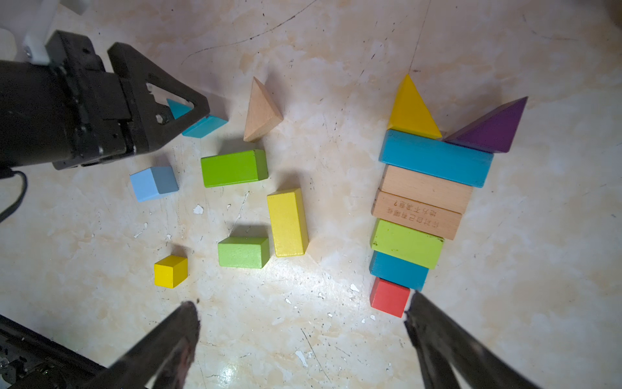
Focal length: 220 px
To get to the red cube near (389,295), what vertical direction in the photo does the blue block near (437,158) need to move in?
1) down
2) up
1) down
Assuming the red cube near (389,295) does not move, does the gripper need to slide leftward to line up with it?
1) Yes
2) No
2) No
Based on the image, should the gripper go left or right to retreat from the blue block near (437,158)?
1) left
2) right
1) left
